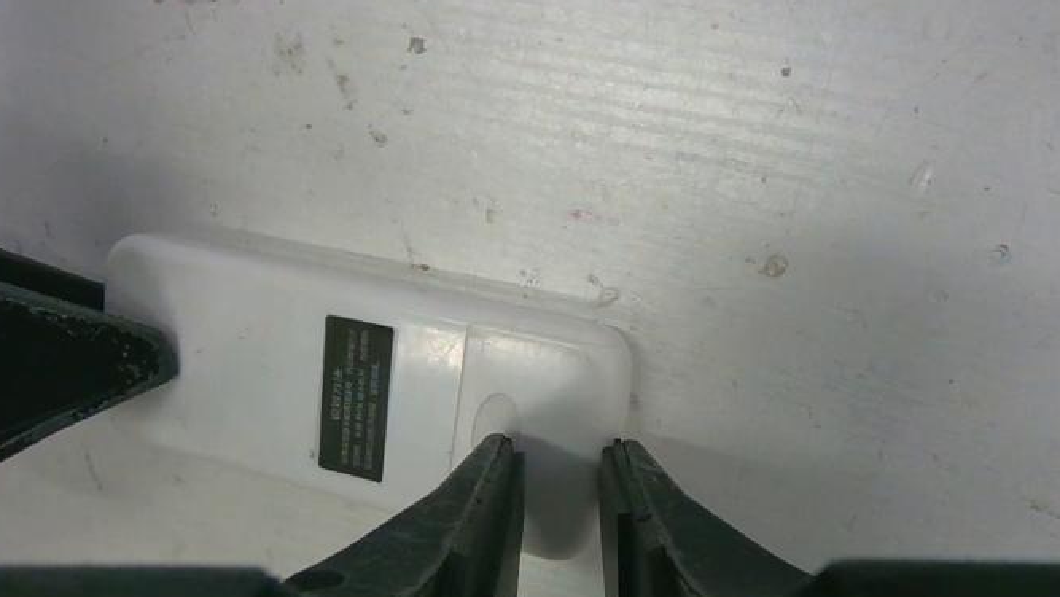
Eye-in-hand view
- Need depth of the small black sticker from the camera.
- 15.5 centimeters
- Determine the length of the small black sticker.
- 3.6 centimeters
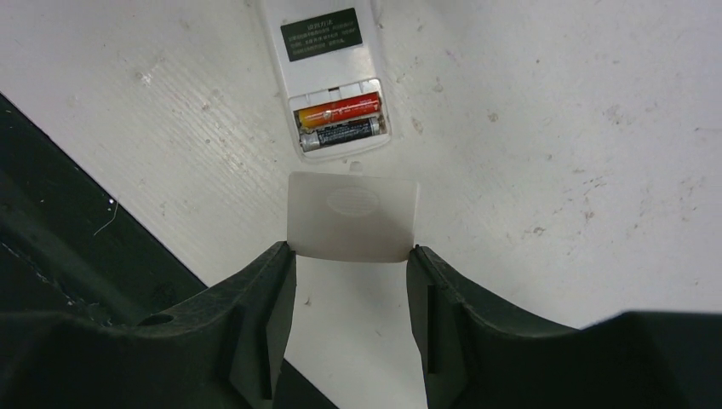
- Need depth of the dark label at pixel <322, 34> from the camera.
- 17.8 centimeters
